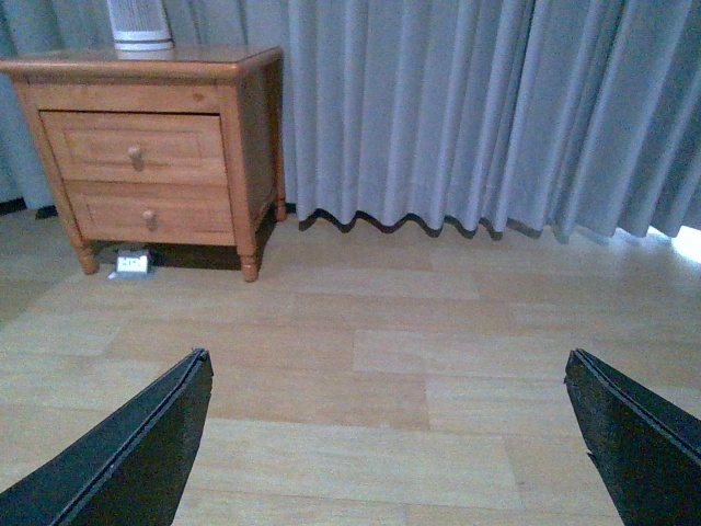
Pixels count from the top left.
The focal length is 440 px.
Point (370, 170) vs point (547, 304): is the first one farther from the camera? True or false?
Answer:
true
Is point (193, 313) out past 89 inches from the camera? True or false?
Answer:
false
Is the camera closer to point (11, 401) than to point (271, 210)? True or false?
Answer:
true
